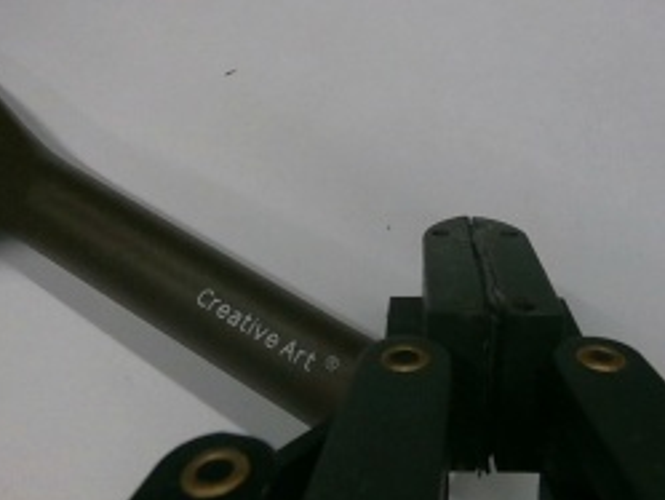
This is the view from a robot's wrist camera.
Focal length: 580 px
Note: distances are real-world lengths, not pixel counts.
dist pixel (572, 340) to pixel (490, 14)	0.131m
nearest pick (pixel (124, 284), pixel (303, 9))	pixel (124, 284)
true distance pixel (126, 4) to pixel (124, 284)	0.098m
